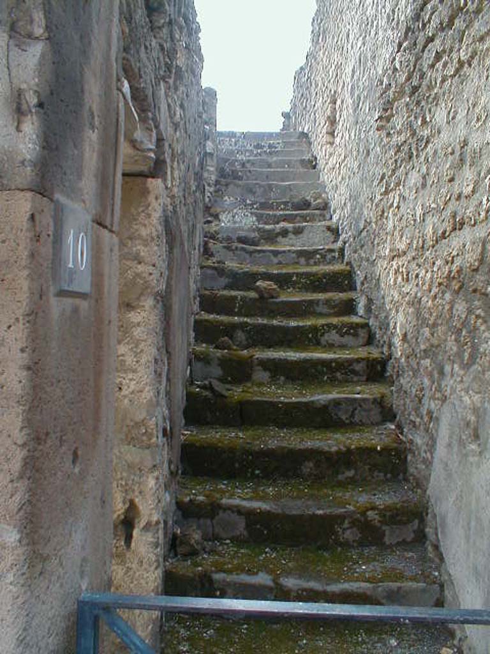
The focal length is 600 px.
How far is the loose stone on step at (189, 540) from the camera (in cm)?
277.5
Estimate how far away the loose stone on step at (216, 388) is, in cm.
360.4
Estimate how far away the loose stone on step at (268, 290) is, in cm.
449.6
